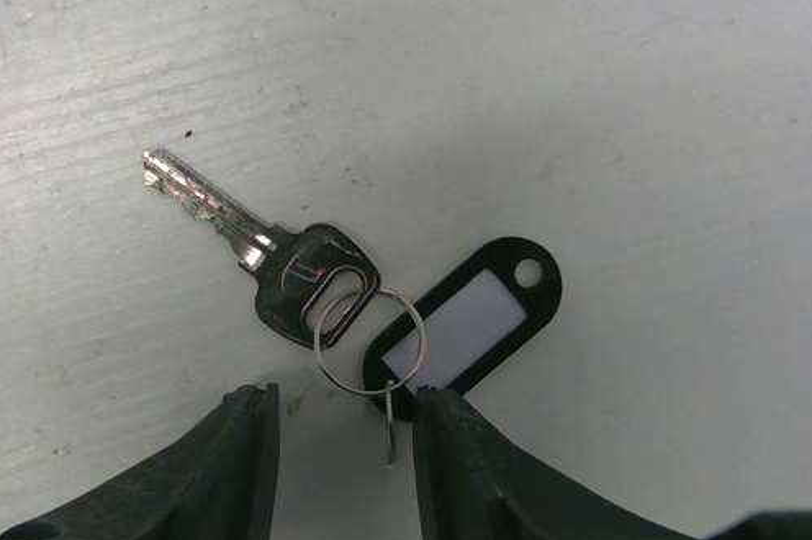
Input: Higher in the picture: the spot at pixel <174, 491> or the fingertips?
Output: the fingertips
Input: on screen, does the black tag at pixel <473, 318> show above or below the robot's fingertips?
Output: above
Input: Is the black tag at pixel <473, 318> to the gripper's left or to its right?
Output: right
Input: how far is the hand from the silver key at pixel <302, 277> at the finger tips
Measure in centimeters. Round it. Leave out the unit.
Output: 3
